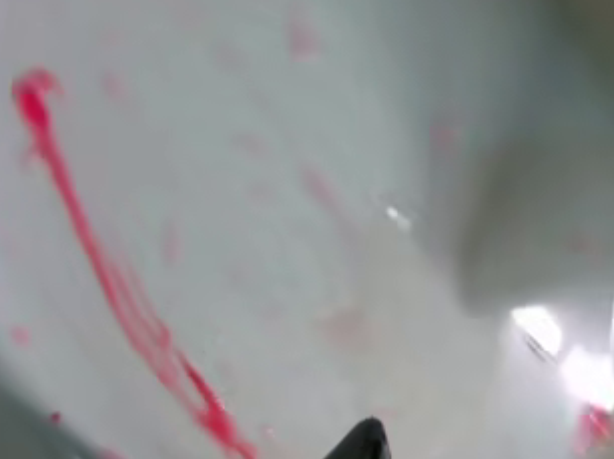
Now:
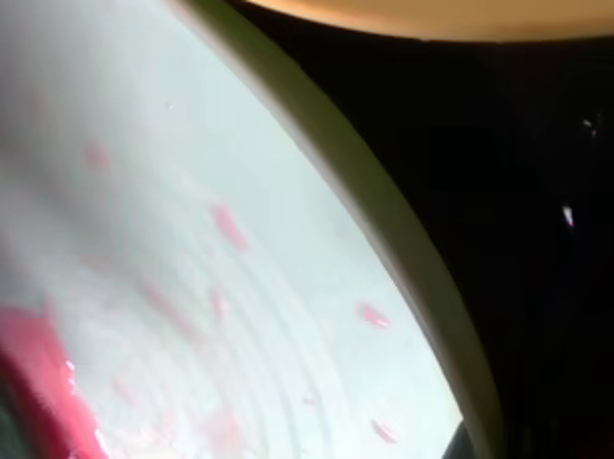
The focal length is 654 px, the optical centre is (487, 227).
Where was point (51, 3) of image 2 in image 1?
out of view
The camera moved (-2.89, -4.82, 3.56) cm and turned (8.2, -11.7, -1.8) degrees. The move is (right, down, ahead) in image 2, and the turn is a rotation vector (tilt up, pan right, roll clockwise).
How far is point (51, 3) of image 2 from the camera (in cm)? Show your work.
Match in image 1: out of view, so can't triangulate
Depth ~ 10.6 cm
